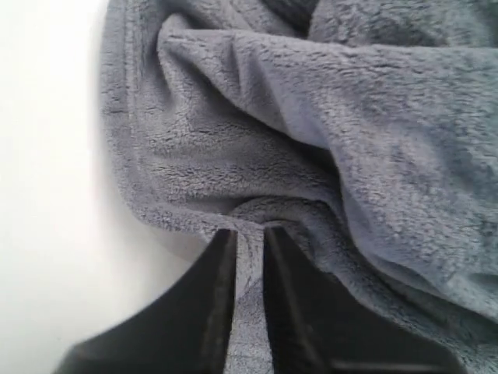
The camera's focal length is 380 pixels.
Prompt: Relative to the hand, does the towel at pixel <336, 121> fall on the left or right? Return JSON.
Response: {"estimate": "right"}

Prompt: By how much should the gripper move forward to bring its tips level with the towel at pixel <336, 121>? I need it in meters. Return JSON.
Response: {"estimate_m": 0.057}

